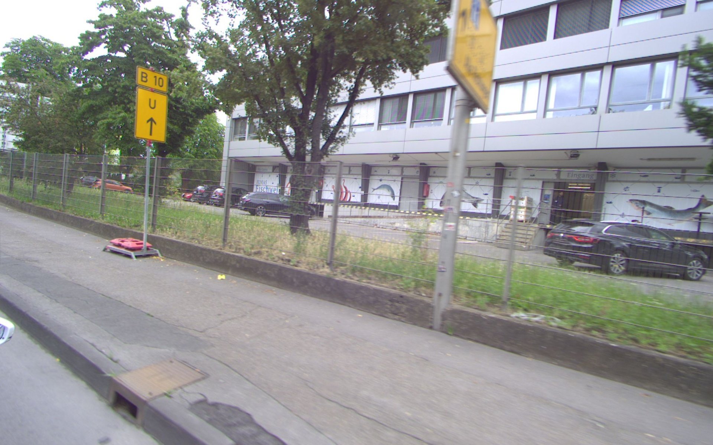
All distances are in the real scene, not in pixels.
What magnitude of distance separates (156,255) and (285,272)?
3571 millimetres

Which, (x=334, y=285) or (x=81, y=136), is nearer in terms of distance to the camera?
(x=334, y=285)

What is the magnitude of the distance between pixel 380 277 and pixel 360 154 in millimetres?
19654

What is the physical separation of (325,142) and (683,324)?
21.7 ft

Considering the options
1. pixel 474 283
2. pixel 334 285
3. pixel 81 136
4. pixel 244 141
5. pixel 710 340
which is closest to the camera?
pixel 710 340

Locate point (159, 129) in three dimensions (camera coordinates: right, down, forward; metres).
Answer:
(-3.87, -1.92, 7.13)

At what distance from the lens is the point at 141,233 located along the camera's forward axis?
7959 millimetres

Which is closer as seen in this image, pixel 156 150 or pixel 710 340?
pixel 710 340

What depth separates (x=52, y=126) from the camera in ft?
45.1

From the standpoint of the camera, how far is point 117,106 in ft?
46.5

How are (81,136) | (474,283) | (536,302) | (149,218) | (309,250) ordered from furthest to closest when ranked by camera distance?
(81,136), (149,218), (309,250), (474,283), (536,302)

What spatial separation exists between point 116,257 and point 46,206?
21.7 feet

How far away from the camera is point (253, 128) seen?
8340 millimetres

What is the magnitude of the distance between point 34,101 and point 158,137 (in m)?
8.90

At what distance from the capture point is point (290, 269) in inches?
221

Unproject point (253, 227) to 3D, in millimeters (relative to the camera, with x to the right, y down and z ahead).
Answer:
(-2458, -112, 8612)

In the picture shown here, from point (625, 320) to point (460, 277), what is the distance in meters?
1.88

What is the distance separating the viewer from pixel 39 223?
410 inches

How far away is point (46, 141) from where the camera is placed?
498 inches

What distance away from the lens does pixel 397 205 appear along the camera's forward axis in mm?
25579

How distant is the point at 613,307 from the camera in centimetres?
395

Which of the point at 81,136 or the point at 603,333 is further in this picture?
the point at 81,136

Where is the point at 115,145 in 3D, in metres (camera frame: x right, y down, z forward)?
(-8.23, -2.84, 12.44)
